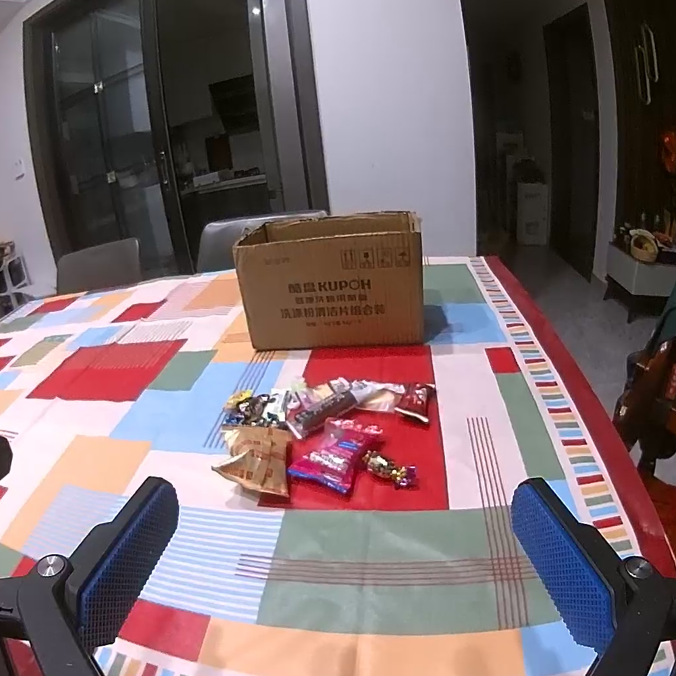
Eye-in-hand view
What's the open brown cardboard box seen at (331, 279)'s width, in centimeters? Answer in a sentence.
The open brown cardboard box seen at (331, 279) measures 23.2 centimetres across.
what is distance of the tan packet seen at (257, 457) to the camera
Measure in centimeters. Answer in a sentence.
Looking through the camera, the tan packet seen at (257, 457) is about 32.5 centimetres away.
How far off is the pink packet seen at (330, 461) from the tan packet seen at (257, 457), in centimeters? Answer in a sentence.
In the real scene, the tan packet seen at (257, 457) and the pink packet seen at (330, 461) are separated by 6.1 centimetres, point to point.
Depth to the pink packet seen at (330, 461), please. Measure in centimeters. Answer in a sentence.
From where the picture was taken, the pink packet seen at (330, 461) is about 33.4 centimetres away.
